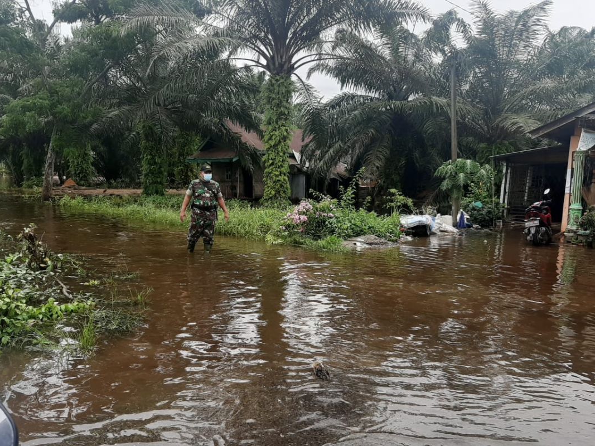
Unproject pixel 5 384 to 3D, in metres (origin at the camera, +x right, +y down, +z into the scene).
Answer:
(-2.10, 1.16, 3.47)

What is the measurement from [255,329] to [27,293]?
8.13 feet

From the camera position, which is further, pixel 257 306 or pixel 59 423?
pixel 257 306

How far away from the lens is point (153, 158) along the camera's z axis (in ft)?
72.5

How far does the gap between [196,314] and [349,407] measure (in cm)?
255

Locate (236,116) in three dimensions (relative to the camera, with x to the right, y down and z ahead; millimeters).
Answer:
(-2631, -4622, 20902)

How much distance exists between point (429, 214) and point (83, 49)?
15148mm

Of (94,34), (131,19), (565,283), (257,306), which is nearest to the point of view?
(257,306)

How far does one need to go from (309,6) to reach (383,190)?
906 cm

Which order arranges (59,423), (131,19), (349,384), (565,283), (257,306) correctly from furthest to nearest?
(131,19) → (565,283) → (257,306) → (349,384) → (59,423)

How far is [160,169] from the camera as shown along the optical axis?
2227 cm

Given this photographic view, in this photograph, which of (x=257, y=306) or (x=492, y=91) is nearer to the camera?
(x=257, y=306)

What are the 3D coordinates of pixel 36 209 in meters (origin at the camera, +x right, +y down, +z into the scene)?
(-10.65, -0.56, 19.70)

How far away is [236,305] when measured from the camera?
224 inches

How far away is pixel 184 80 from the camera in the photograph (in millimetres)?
16321

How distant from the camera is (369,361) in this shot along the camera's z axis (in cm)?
408

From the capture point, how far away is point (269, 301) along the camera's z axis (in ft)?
19.4

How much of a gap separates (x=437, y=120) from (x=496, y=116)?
9.83 feet

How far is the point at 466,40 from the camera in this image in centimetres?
1931

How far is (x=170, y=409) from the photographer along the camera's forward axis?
3178 millimetres

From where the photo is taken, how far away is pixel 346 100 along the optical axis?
20.8 meters

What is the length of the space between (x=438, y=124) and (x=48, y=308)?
1699cm

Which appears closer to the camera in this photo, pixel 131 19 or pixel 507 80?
pixel 131 19
